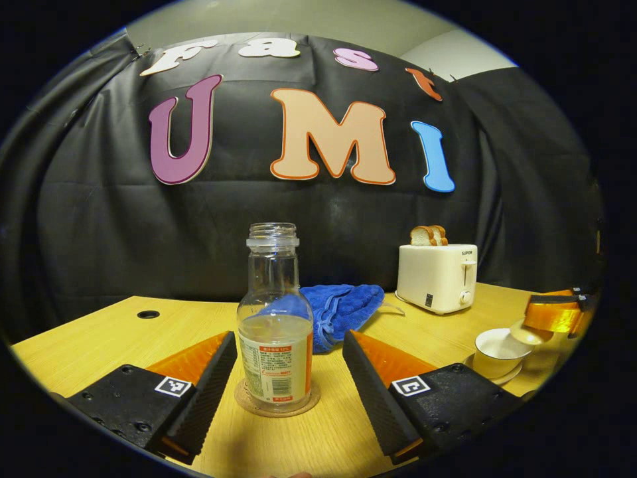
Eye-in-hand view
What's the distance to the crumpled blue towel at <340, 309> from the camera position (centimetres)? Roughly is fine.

36 centimetres

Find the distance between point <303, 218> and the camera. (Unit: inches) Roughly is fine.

18 inches

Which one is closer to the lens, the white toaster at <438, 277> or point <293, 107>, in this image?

the white toaster at <438, 277>

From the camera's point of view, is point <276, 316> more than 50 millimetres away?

yep

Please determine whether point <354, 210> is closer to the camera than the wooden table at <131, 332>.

nope

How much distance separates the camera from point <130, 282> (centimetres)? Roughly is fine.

37 centimetres

